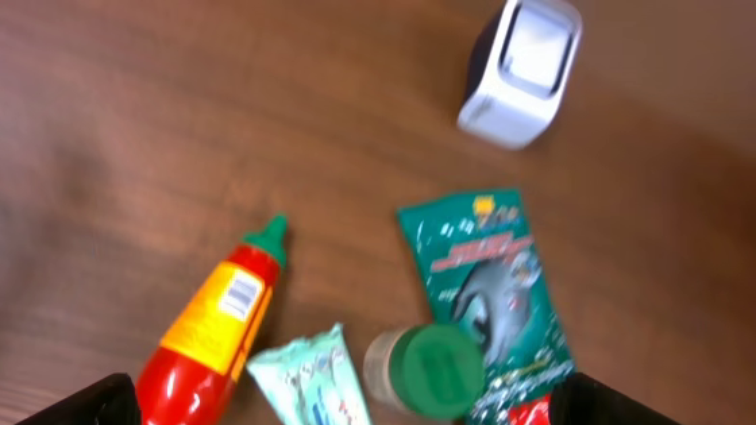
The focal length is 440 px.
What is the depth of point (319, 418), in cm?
32.5
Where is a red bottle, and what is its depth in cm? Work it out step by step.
Pixel: (193, 370)
Edges: (186, 307), (250, 343)
Apparent size = √((250 − 186)² + (343 − 307)²) = 73 px
Physical size ≈ 5.0 cm
Depth = focal length × physical size ÷ apparent size = 440 × 5.0 ÷ 73 = 30.1 cm
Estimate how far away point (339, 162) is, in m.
0.42
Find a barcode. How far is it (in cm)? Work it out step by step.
Pixel: (240, 296)
Edges: (231, 315), (251, 276)
Apparent size = √((251 − 231)² + (315 − 276)²) = 44 px
Physical size ≈ 3.2 cm
Depth = focal length × physical size ÷ apparent size = 440 × 3.2 ÷ 44 = 32.0 cm
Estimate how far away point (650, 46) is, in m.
0.59
